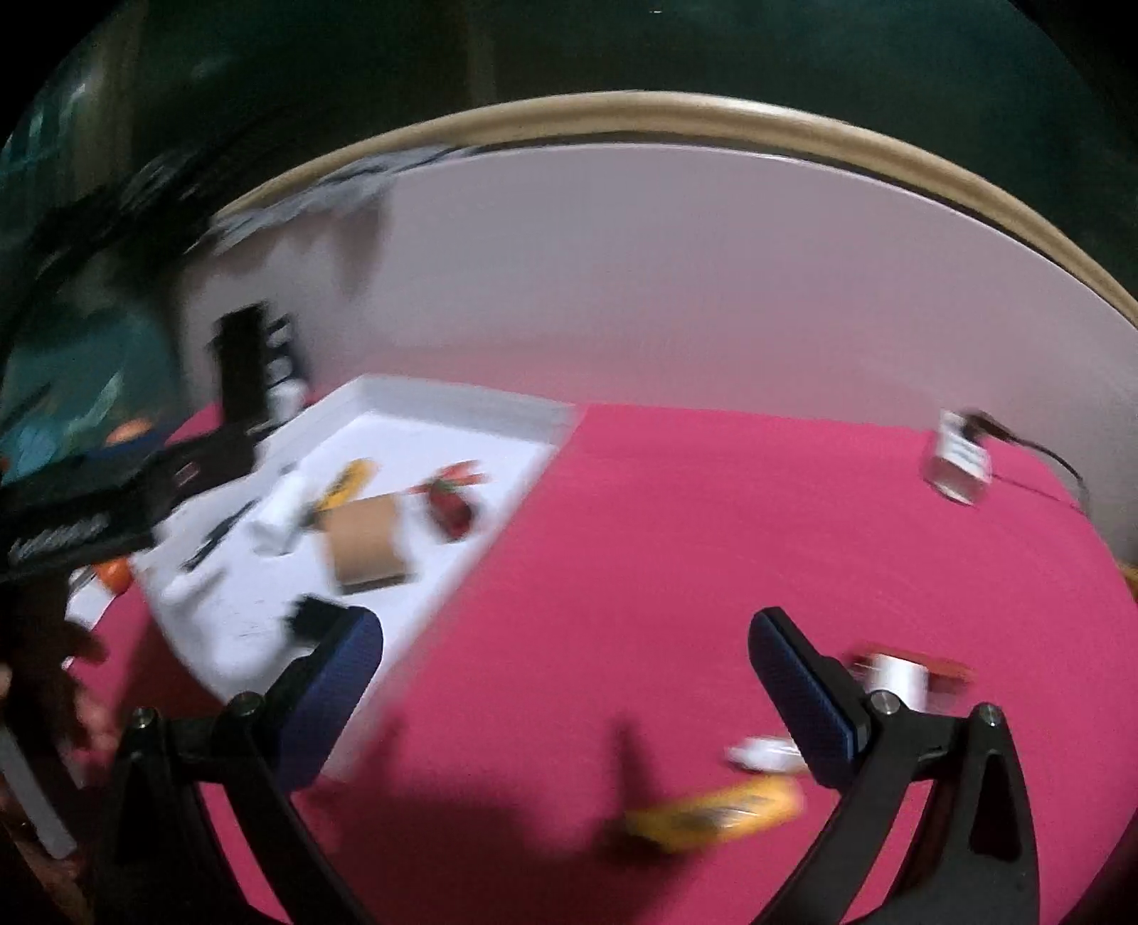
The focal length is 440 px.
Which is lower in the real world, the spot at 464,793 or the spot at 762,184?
The spot at 464,793.
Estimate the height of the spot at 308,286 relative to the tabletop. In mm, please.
154 mm.
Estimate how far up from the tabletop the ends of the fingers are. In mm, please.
95 mm.
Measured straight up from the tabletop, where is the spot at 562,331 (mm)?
75 mm.
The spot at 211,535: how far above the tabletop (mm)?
17 mm.
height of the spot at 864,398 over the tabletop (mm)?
29 mm.
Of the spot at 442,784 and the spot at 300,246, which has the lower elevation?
The spot at 442,784.
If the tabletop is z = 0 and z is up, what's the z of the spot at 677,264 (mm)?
140 mm.
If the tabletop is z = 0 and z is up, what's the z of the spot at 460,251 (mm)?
160 mm.
